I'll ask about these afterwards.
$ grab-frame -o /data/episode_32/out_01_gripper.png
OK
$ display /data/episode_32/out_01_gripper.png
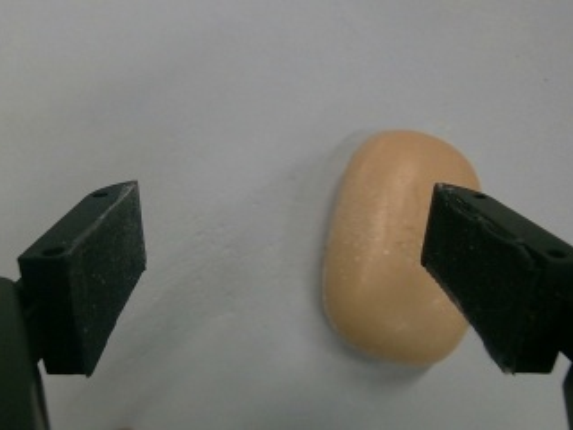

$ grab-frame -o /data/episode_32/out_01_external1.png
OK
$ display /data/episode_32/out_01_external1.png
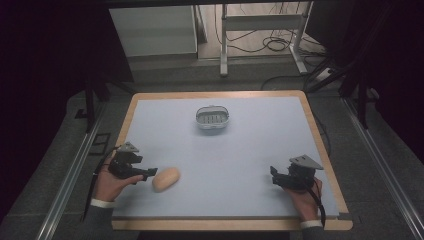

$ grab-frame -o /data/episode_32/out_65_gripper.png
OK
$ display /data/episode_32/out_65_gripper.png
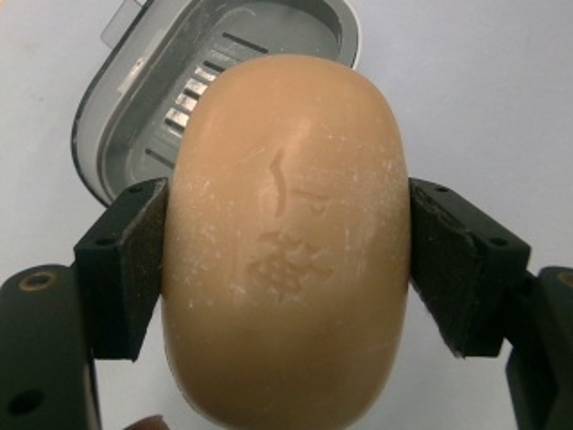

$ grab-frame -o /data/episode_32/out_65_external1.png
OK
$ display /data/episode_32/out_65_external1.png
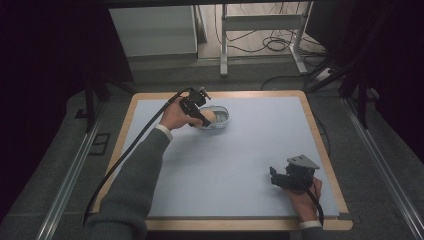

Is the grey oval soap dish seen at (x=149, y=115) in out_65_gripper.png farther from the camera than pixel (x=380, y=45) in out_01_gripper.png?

no

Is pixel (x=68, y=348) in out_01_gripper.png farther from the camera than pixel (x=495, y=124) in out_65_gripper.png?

no

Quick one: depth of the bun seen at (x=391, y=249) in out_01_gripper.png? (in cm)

13.9

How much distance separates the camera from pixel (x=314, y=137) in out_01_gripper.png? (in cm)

17.8

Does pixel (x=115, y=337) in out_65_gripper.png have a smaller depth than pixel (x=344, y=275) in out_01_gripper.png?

yes

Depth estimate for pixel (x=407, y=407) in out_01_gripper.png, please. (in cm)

14.6

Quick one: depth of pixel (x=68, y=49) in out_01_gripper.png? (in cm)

17.1

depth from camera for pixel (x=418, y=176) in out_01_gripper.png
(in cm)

15.0

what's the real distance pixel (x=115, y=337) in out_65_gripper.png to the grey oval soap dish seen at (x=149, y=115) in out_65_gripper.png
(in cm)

11.2

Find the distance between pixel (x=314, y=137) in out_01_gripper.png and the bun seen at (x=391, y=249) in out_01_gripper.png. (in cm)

6.6

